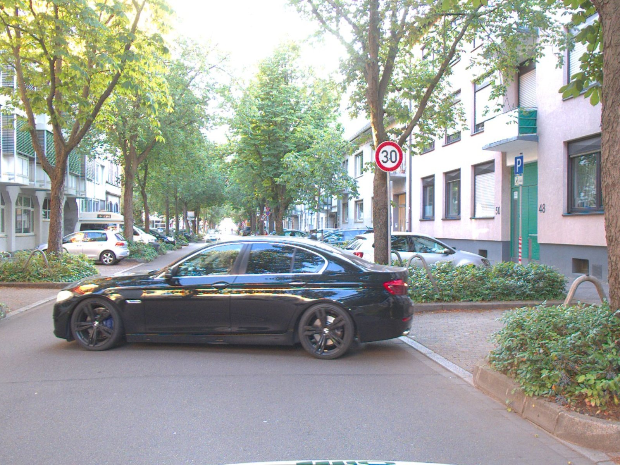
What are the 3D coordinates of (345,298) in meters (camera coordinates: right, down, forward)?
(0.43, 0.77, 7.66)

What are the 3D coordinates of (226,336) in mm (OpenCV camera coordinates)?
(-1052, 1260, 7944)

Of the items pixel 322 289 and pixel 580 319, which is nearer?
pixel 580 319

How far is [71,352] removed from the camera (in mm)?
8029

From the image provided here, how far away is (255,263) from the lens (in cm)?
803

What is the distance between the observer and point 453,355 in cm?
790

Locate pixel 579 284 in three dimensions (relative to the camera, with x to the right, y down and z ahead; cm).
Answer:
(274, 51, 636)

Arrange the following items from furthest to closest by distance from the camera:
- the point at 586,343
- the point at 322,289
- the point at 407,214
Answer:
the point at 407,214, the point at 322,289, the point at 586,343

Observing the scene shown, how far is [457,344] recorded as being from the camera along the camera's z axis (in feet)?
28.0

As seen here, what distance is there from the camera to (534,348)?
5.54 meters

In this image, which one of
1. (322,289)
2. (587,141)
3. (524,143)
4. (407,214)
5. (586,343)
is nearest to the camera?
(586,343)

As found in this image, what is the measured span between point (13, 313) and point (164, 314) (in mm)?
5652

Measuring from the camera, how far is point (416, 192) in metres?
30.8

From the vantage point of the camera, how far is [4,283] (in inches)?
656

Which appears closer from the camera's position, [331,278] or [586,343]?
[586,343]

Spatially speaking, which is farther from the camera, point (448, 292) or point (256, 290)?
point (448, 292)

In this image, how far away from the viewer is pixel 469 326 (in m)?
10.0

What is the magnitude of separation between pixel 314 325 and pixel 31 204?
3169cm

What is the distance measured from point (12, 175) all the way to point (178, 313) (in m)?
23.8

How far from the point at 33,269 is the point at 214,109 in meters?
18.4

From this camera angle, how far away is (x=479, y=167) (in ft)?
76.0

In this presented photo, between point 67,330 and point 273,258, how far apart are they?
2858 millimetres

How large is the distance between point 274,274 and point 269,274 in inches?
2.7
